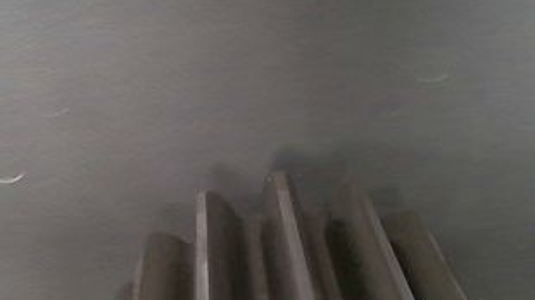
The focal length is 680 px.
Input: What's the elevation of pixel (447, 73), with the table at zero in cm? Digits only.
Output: 0.0
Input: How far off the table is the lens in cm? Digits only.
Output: 8.9
